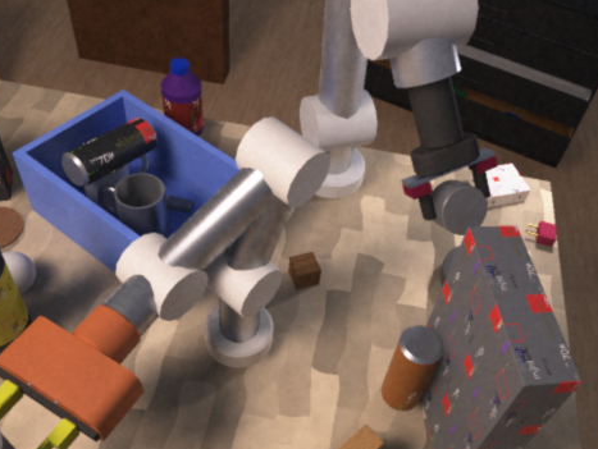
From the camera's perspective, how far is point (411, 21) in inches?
23.35

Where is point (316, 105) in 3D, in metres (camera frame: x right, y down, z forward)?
(0.027, -0.180, 0.964)

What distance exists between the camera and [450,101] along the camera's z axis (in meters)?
0.649

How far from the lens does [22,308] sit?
32.03 inches

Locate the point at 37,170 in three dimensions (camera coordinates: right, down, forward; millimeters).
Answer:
(-358, -74, 895)

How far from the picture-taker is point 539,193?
1.115 m

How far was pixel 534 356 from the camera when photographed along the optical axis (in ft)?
1.865

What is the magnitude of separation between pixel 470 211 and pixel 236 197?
25.6 cm

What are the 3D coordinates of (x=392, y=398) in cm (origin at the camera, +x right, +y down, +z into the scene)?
(12.0, 22.2, 81.1)

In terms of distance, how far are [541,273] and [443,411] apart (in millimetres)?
352

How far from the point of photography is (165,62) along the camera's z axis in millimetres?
2462

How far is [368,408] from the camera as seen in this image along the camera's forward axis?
2.718 ft

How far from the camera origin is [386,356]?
88.1cm

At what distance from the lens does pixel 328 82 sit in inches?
36.78

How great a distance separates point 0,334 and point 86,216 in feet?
0.600

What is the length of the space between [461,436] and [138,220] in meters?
0.522

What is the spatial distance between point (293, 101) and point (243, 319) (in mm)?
1770
